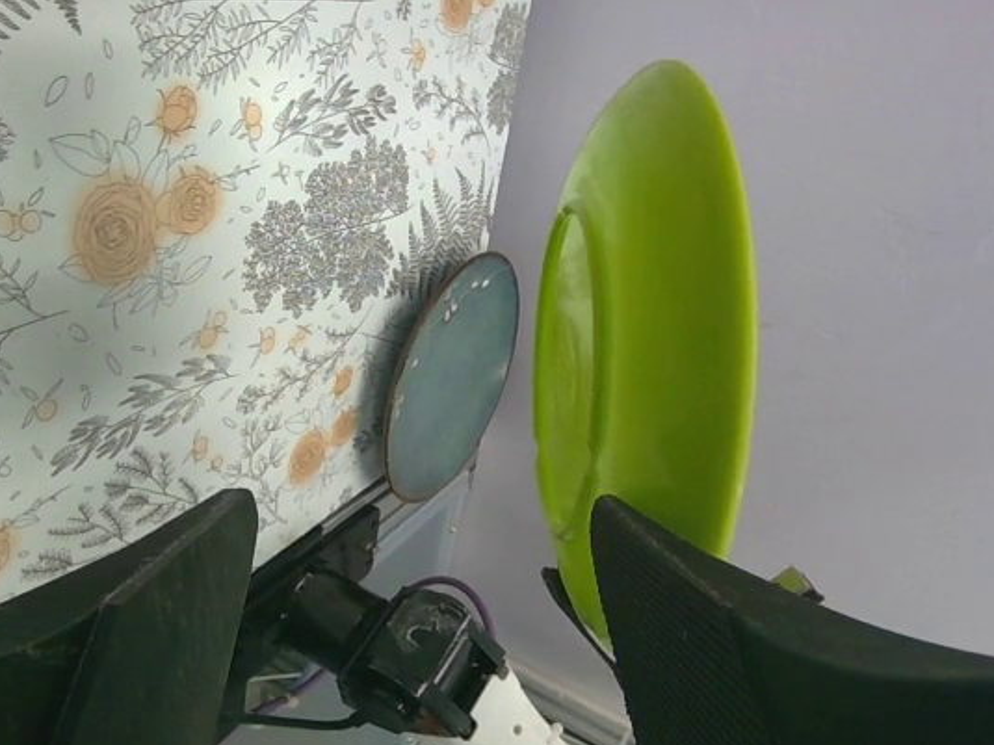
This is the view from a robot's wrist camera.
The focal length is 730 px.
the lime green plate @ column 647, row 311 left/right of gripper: right
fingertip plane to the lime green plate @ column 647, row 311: 2.5 cm
